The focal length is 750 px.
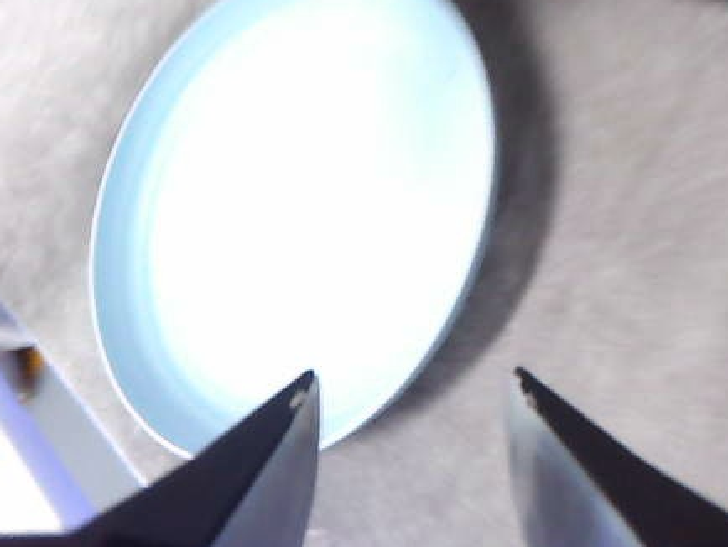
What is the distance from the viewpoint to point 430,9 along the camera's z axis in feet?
0.906

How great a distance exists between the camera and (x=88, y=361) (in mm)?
380

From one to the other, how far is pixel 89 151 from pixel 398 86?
0.668ft

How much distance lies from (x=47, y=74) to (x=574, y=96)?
1.119 ft

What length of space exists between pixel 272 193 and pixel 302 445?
0.220 m

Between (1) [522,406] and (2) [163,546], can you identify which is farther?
(1) [522,406]

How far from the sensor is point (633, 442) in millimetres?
216

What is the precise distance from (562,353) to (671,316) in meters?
0.035

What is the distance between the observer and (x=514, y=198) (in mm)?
256

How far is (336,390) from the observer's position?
27.4 centimetres

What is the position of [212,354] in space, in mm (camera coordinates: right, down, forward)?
(-63, 34, 320)

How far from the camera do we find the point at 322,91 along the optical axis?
0.321 meters

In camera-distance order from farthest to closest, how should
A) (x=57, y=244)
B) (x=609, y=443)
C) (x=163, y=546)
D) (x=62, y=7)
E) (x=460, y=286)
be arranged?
1. (x=62, y=7)
2. (x=57, y=244)
3. (x=460, y=286)
4. (x=609, y=443)
5. (x=163, y=546)

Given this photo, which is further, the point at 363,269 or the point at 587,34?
the point at 363,269

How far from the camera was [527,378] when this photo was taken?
0.126 meters

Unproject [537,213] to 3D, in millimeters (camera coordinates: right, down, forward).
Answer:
(58, -20, 249)

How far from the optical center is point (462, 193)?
0.260m

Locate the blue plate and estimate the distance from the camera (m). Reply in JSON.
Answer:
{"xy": [302, 177], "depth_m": 0.317}
